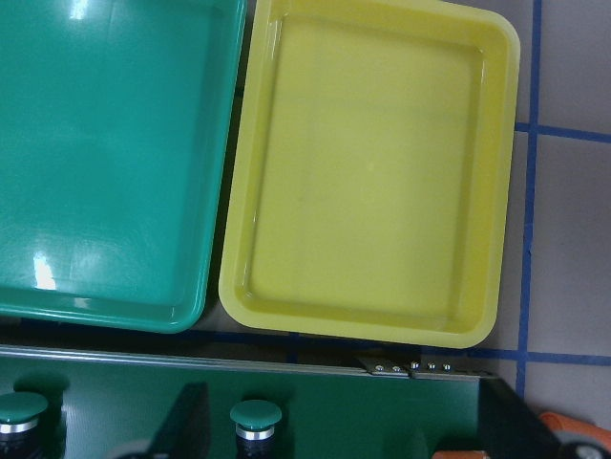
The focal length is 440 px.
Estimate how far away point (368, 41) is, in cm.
45.1
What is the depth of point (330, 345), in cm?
43.2
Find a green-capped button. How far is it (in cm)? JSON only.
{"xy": [20, 406], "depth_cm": 32.4}
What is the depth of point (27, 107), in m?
0.409
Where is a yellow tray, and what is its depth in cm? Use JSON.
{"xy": [366, 224], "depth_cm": 44.1}
